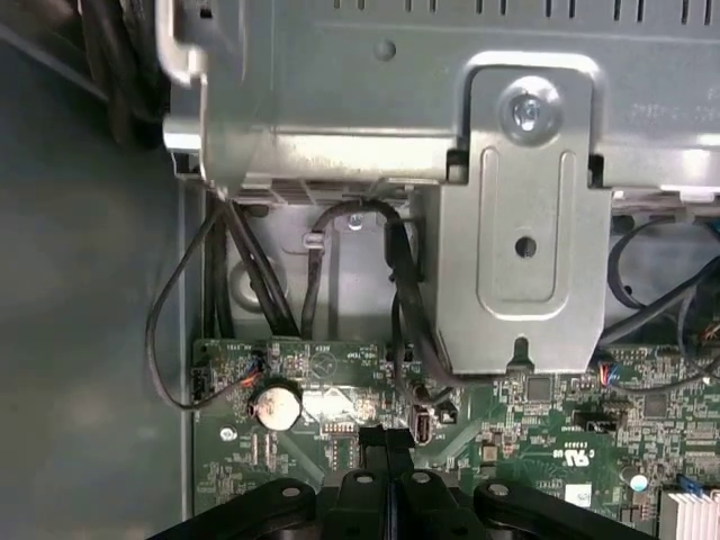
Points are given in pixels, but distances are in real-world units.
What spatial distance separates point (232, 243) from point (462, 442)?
148mm

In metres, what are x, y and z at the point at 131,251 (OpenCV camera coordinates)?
(-0.077, -0.008, 0.148)

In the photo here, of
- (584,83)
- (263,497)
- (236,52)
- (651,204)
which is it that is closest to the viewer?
(236,52)

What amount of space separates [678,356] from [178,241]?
24.0 cm

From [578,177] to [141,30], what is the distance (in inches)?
4.51

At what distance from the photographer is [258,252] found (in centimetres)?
20.9

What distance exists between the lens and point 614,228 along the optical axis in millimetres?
223

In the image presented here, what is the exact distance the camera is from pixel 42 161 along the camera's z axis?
102mm

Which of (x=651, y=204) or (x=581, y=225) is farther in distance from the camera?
(x=651, y=204)

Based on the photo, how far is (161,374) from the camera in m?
0.174

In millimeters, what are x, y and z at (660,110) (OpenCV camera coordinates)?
(84, -46, 123)

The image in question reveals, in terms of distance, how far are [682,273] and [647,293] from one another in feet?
0.068

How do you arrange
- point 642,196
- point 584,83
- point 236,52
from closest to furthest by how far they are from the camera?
point 236,52, point 584,83, point 642,196

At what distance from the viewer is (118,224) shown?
140 millimetres

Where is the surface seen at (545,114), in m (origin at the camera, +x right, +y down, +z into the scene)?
(0.051, -0.044, 0.122)

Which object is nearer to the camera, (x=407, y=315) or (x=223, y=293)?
(x=407, y=315)

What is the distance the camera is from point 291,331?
0.716ft

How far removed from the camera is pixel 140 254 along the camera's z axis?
6.09 inches

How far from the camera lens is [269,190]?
0.155 metres

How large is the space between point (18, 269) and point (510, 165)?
0.400 feet

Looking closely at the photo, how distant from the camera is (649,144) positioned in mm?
125

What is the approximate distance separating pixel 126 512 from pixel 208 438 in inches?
2.37
